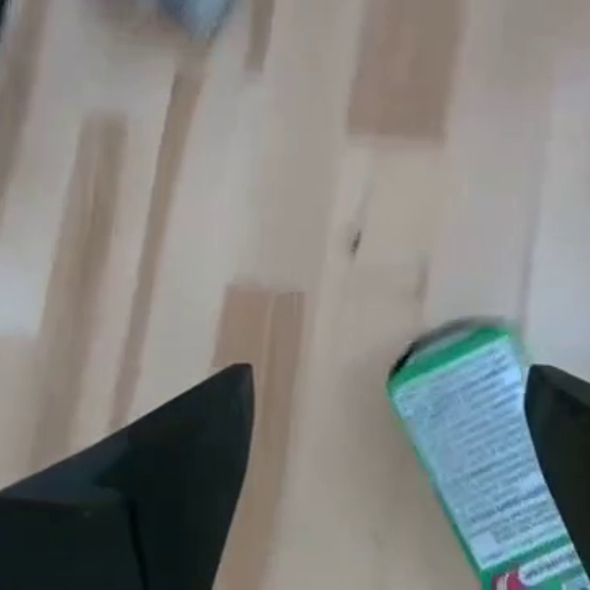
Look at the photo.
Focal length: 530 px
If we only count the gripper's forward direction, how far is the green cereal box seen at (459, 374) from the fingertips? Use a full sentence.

To be level with the green cereal box seen at (459, 374), the gripper must still advance 3.6 cm.

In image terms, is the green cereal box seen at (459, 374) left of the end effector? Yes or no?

no

